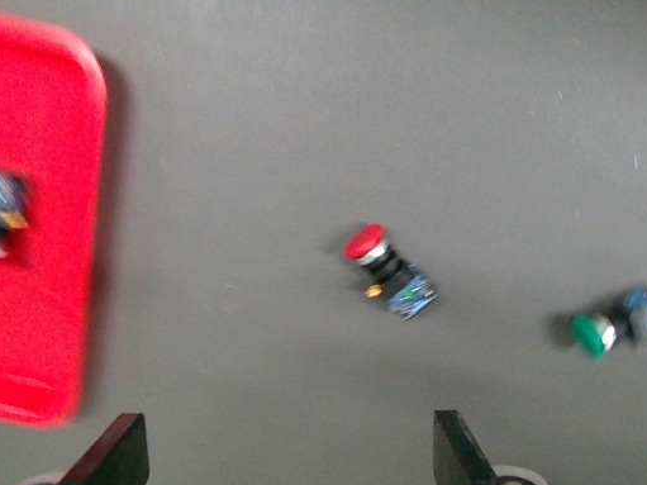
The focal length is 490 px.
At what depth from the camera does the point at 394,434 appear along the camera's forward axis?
17.89 inches

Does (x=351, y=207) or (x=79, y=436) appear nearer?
(x=351, y=207)

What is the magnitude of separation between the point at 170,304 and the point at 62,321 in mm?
99

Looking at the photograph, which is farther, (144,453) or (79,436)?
(79,436)

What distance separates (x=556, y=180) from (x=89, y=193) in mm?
381

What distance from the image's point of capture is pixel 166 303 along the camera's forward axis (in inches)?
16.94

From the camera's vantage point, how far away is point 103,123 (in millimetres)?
390

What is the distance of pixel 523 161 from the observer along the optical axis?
39.6 centimetres

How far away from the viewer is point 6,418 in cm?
43.2

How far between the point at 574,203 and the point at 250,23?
29.6cm

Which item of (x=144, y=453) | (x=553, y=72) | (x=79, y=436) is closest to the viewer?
(x=144, y=453)

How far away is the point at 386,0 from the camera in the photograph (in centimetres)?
37.2

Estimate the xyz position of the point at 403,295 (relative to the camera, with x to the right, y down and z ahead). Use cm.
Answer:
(6.4, 4.3, 39.3)

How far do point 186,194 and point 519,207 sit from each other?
27.5 cm

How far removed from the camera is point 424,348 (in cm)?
43.5

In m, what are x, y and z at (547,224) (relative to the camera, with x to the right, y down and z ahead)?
(0.186, -0.015, 0.407)

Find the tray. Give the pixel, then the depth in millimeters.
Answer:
[4, 328], 438 millimeters

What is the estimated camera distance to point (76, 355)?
0.43 m
